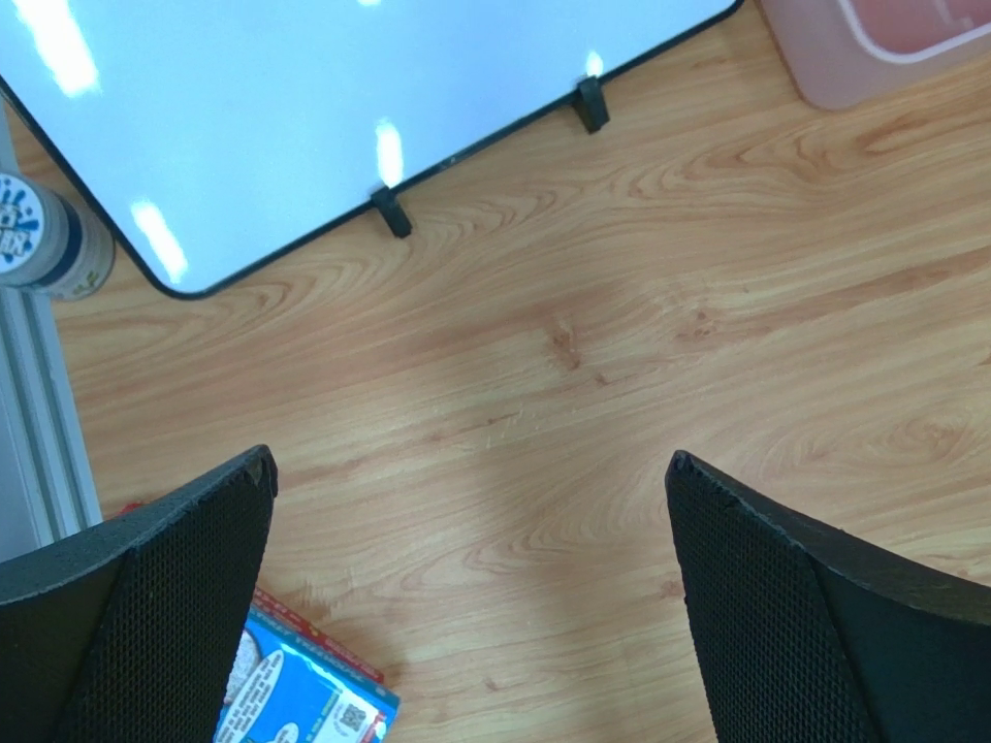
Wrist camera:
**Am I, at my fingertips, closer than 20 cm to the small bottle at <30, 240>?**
no

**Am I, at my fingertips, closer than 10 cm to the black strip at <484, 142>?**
no

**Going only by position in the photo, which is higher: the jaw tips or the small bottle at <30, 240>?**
the small bottle at <30, 240>

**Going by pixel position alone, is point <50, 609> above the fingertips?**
no

